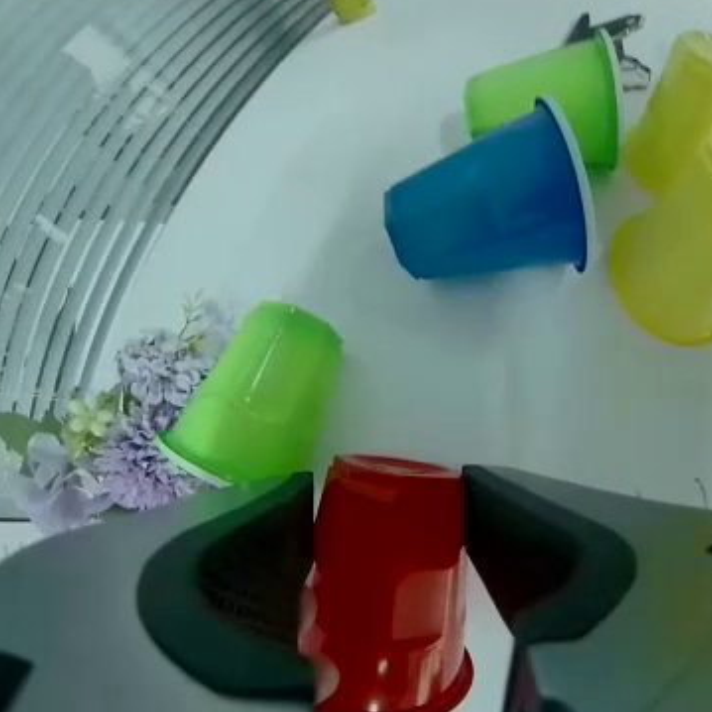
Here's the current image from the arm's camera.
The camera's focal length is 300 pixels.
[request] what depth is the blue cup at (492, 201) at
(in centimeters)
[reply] 9.6 cm
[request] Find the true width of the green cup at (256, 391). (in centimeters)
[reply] 5.3 cm
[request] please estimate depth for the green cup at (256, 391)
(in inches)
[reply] 4.2 in
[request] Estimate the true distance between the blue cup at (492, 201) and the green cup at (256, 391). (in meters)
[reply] 0.110 m
